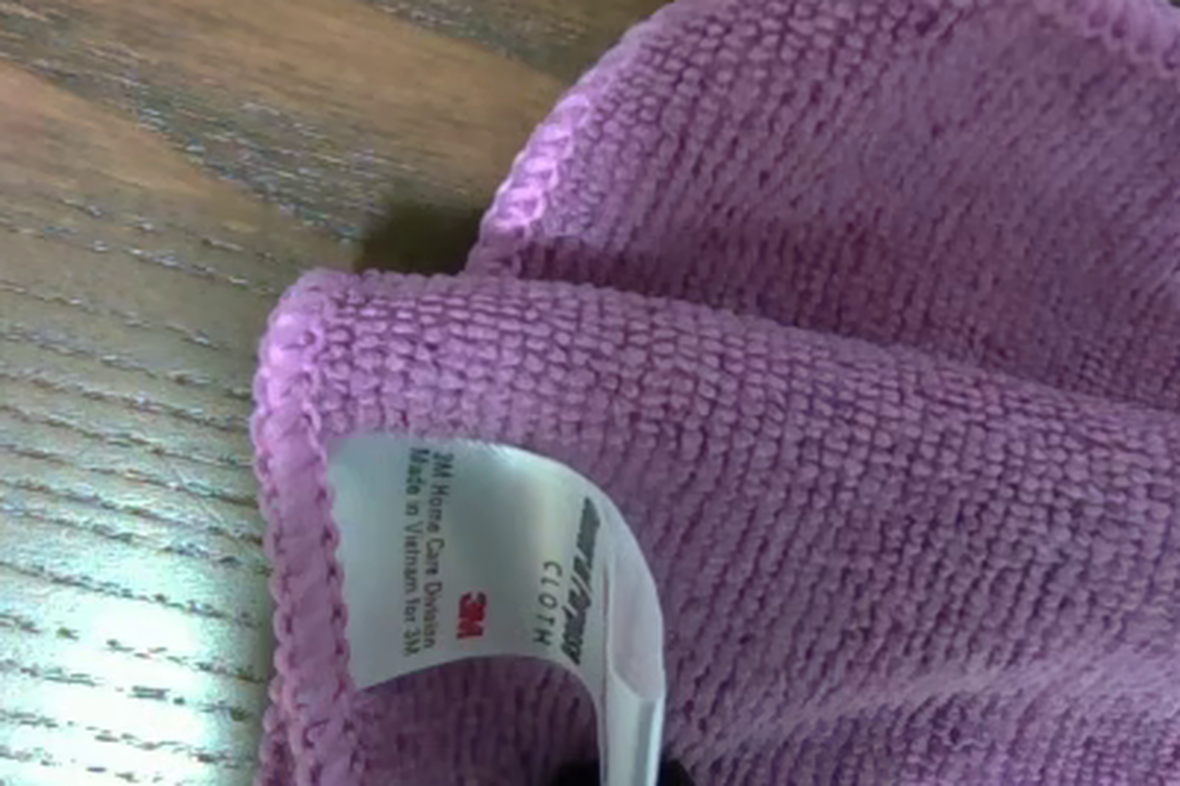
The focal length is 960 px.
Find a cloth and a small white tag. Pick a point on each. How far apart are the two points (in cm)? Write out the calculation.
Cloth: pixel (1025, 345), depth ~ 9.4 cm
Small white tag: pixel (495, 566), depth ~ 8.1 cm
Difference in the image plane ~ 5.4 cm
Depth difference = 9.4 - 8.1 = 1.3 cm
Distance = sqrt(difference in the image plane**2 + depth difference**2) = sqrt(5.4**2 + 1.3**2) = 5.6 cm
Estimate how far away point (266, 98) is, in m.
0.082
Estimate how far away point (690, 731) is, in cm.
8.9
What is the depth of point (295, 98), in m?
0.082
